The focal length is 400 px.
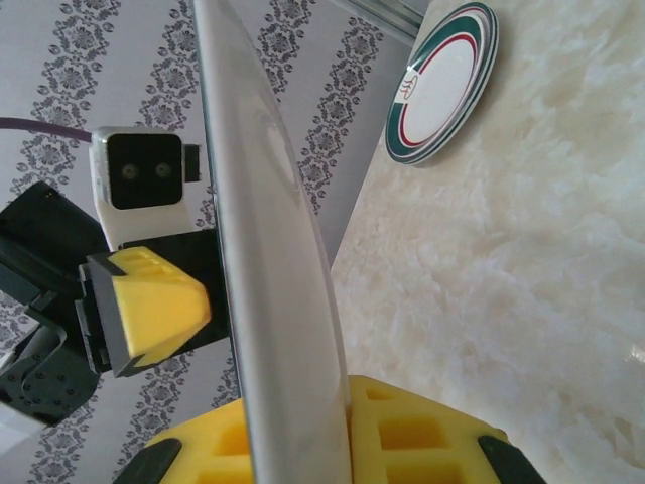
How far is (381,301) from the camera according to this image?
509 millimetres

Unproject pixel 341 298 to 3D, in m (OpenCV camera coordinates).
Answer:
(0.029, 0.082, 0.621)

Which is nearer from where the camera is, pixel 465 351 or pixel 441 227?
pixel 465 351

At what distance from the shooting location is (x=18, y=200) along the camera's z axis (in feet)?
0.795

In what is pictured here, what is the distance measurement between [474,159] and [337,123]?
1.140ft

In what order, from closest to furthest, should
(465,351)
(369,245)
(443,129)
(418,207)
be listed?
(465,351) < (443,129) < (418,207) < (369,245)

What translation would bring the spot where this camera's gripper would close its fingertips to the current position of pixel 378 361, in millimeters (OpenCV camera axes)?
(66, 103, 381)

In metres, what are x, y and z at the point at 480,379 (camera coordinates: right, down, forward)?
(0.131, 0.111, 0.327)

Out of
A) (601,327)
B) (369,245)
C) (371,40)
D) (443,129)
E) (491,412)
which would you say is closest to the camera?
(601,327)

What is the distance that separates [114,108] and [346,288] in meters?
0.454

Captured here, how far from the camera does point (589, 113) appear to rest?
1.006ft

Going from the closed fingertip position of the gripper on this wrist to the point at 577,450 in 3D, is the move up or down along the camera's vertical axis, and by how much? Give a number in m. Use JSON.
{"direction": "down", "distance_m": 0.091}

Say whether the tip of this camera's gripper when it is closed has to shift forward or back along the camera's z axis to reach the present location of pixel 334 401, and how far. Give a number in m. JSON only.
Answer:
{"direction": "back", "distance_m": 0.027}

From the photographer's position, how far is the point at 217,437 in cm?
6.7

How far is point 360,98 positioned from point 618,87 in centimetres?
47.5

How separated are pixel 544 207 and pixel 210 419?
12.83 inches

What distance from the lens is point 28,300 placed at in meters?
0.267

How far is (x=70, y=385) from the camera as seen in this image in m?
0.285

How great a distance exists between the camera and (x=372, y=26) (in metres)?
0.694

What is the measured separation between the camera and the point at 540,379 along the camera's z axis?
279 millimetres

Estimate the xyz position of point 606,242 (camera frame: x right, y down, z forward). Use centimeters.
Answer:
(19.2, -0.3, 26.5)

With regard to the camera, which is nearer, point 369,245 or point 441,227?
point 441,227

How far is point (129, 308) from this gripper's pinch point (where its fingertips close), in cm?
10.2

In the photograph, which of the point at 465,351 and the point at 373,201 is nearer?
the point at 465,351

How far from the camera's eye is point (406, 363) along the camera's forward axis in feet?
1.389

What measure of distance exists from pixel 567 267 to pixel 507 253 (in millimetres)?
59

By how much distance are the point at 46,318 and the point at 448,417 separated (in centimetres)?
28.9
